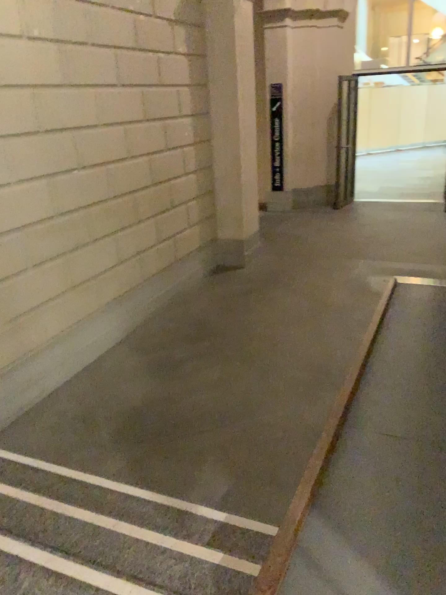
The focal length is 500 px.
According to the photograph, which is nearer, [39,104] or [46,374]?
[39,104]

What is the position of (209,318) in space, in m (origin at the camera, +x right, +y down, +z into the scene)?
(-0.14, 0.21, 4.68)

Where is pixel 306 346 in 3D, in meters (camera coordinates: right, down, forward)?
(0.67, 0.41, 4.05)

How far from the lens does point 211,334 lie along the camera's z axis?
435cm

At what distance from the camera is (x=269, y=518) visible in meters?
2.37

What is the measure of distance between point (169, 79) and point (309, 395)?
326cm

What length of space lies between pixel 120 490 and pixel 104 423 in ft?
2.60

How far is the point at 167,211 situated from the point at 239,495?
10.3ft

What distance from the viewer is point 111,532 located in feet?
6.74

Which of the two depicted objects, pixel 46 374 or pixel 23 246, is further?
pixel 46 374

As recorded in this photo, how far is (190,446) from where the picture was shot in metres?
2.94

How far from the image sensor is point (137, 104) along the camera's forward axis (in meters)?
4.26

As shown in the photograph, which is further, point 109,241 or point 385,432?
point 109,241

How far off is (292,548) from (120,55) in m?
3.74

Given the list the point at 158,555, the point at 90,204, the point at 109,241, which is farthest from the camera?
the point at 109,241

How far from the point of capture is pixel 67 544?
1978mm

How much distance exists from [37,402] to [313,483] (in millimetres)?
2148

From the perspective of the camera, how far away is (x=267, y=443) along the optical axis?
2.93 m

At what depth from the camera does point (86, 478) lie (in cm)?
258

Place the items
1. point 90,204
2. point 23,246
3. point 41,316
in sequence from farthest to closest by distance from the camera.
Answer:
point 90,204
point 41,316
point 23,246

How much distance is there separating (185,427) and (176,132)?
309cm

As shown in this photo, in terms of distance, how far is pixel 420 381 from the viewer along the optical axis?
301cm

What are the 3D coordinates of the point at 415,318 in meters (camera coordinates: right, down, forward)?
(1.57, 0.19, 4.07)
